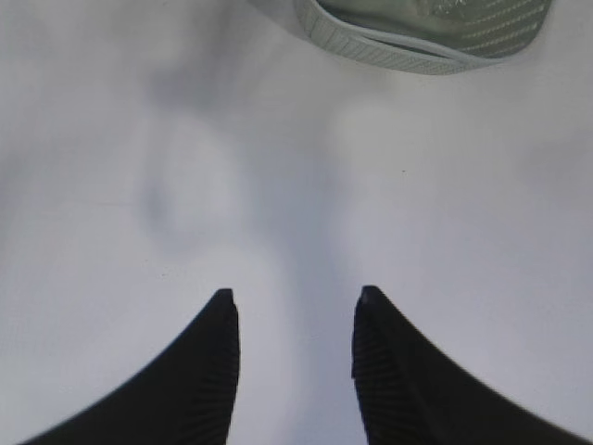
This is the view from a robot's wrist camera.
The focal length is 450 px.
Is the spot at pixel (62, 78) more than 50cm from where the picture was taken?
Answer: Nope.
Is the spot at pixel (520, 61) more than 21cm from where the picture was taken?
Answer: Yep.
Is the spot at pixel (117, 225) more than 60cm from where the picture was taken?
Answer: Nope.
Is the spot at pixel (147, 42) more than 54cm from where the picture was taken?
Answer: Nope.
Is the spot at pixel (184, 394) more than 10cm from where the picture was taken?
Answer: Nope.
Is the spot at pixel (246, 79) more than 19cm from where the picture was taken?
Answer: Yep.
